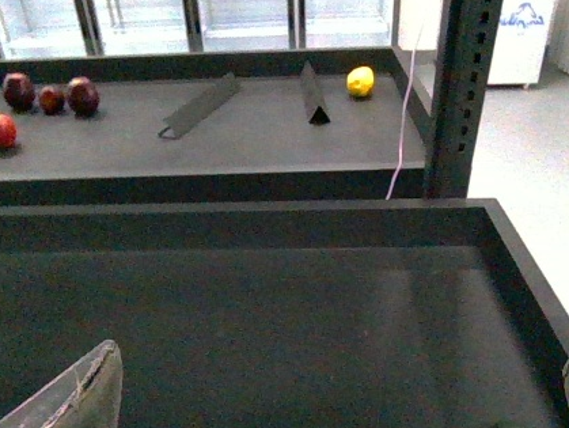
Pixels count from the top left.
[request] Compute the depth of pixel (x=289, y=268) in camera coordinates.
[reply] about 78.5cm
[request] Report the point-to-point distance between pixel (x=289, y=268) and pixel (x=355, y=314).
[reply] about 13.2cm
[request] distance camera pixel (x=355, y=314)
[reply] about 69.6cm
